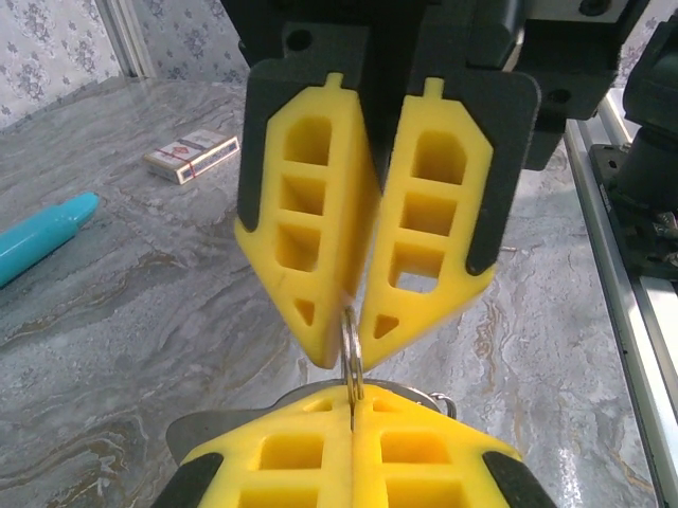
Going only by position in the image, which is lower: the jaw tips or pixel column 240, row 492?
pixel column 240, row 492
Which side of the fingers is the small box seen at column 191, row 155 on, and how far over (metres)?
left: 0.171 metres
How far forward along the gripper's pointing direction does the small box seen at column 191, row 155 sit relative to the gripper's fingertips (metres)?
0.378 metres
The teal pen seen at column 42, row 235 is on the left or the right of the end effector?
left
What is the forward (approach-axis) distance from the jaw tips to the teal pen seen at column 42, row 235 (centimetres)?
24.8 centimetres
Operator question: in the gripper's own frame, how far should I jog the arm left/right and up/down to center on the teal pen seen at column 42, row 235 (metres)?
left: 0.258 metres, down: 0.063 metres
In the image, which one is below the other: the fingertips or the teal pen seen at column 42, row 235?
the fingertips
